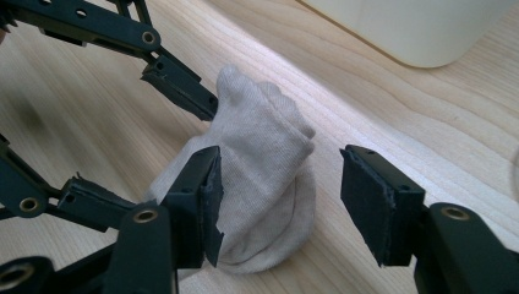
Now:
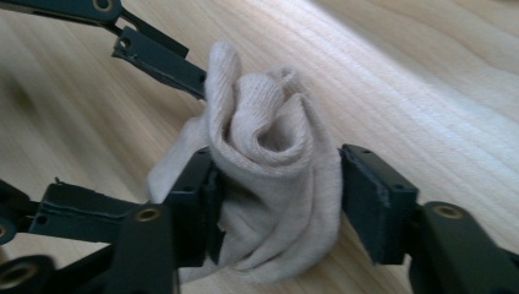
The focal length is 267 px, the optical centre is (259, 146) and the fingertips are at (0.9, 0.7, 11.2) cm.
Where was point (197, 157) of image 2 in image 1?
[197, 159]
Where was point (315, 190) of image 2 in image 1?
[296, 193]
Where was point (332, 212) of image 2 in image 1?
[309, 209]
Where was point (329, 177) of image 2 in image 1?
[307, 182]
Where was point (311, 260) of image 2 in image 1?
[291, 250]
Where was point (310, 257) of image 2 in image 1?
[291, 247]
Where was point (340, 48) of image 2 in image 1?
[308, 92]
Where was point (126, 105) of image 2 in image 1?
[130, 128]
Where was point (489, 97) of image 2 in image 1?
[411, 130]
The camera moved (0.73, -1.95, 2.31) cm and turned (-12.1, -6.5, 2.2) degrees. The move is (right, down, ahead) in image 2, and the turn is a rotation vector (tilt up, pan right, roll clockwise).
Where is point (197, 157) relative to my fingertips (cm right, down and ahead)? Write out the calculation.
Same point in image 1: (197, 159)
Lens distortion: small
Without the rotation = (197, 159) rotated by (12.1, 6.5, -2.2) degrees = (227, 104)
Shift in y = 104 - 157 = -53 px
Pixels from centre = 104 - 146 = -42 px
Depth = (focal length * move down - pixels from centre * move ahead) / shift = (267 * (-1.95) - (-42) * 2.31) / (-53) = (-520.65 - (-97.02)) / (-53) = -423.63 / (-53) = 8.0 cm
Right of the camera = (x - centre x) * depth / focal length = (197 - 259) * 8.0 / 267 = -1.9 cm
Down from the camera = (y - centre y) * depth / focal length = (157 - 146) * 8.0 / 267 = 0.3 cm
From the fingertips = (right, down, depth) - fingertips = (-1.9, 0.3, 8.0) - (0.9, 0.7, 11.2) = (-2.8, -0.4, -3.2) cm
Between the fingers? maybe
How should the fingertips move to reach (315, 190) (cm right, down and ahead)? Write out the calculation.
Same point in image 1: (296, 193)
Lens distortion: small
Without the rotation = (296, 193) rotated by (12.1, 6.5, -2.2) degrees = (328, 134)
Shift in y = 134 - 190 = -56 px
Pixels from centre = 134 - 146 = -12 px
Depth = (focal length * move down - pixels from centre * move ahead) / shift = (267 * (-1.95) - (-12) * 2.31) / (-56) = (-520.65 - (-27.72)) / (-56) = -492.93 / (-56) = 8.8 cm
Right of the camera = (x - centre x) * depth / focal length = (315 - 259) * 8.8 / 267 = 1.8 cm
Down from the camera = (y - centre y) * depth / focal length = (190 - 146) * 8.8 / 267 = 1.5 cm
From the fingertips = (right, down, depth) - fingertips = (1.8, 1.5, 8.8) - (0.9, 0.7, 11.2) = (0.9, 0.8, -2.4) cm
Between the fingers? maybe
